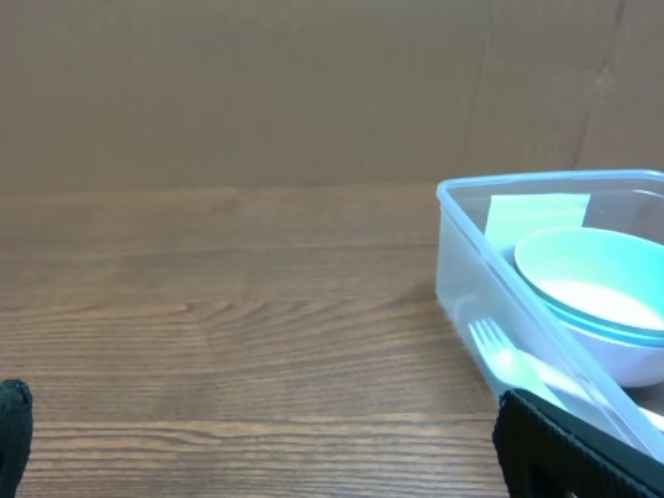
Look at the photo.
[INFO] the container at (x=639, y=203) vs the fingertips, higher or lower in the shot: Higher.
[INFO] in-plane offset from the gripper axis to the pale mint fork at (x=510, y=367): Right: 14.9 cm / down: 12.5 cm.
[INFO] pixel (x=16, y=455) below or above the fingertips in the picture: Below.
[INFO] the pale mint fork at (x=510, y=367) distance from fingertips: 24.7 cm.
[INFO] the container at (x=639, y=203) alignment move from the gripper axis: Right: 29.3 cm / down: 6.7 cm.
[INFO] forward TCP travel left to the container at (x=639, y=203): 27.2 cm.
